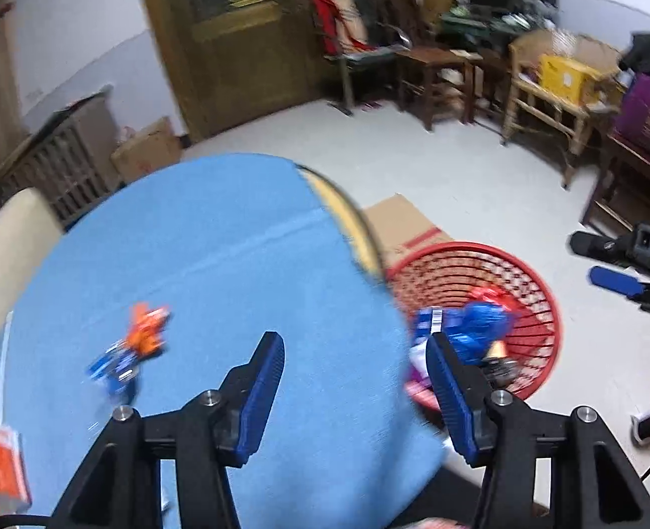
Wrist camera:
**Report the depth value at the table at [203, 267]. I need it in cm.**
40.0 centimetres, roughly.

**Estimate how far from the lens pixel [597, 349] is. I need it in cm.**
It's 68.8 centimetres away.

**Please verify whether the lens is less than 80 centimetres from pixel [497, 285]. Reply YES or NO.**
YES

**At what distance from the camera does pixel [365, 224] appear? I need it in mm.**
I'd say 399 millimetres.

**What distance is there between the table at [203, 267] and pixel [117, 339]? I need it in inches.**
It comes to 6.5 inches.

